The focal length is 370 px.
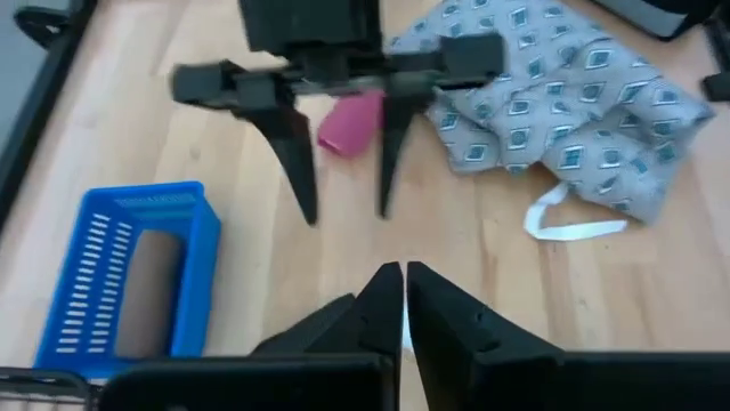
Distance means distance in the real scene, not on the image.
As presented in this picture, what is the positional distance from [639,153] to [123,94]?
20.81 inches

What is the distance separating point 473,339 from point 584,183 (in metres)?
0.28

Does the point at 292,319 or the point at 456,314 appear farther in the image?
the point at 292,319

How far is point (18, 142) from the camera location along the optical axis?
15.88 inches

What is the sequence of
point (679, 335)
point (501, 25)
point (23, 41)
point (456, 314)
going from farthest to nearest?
point (23, 41) > point (501, 25) > point (679, 335) > point (456, 314)

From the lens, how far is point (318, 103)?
390mm

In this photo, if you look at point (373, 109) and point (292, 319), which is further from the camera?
point (373, 109)

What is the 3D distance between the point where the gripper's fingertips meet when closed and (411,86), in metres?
0.11

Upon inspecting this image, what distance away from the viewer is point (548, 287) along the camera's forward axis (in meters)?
0.29

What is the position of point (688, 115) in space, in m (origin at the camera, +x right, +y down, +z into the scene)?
(0.241, -0.070, 0.275)

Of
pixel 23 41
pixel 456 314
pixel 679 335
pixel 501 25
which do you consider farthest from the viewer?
pixel 23 41

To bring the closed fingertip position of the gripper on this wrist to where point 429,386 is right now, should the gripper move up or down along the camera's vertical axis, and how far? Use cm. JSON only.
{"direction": "down", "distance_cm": 2.0}

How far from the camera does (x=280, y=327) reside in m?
0.31

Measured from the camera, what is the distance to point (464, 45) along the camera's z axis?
17.0 cm

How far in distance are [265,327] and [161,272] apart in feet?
0.32

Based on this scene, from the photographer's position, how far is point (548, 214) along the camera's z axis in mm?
315

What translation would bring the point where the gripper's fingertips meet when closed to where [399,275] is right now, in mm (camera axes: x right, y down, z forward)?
(-2, -2, -15)

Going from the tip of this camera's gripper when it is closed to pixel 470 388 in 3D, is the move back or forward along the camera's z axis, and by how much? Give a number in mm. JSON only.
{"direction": "back", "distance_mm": 51}

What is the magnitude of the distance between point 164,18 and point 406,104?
17.36 inches

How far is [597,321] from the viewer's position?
281 millimetres

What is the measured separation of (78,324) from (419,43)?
14.85 inches

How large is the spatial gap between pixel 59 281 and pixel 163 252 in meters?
0.08

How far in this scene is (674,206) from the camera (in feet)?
1.00

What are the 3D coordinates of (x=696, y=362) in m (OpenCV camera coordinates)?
(0.031, 0.014, 0.034)

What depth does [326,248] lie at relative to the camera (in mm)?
331

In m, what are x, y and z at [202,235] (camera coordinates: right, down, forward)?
(-0.138, 0.022, 0.306)
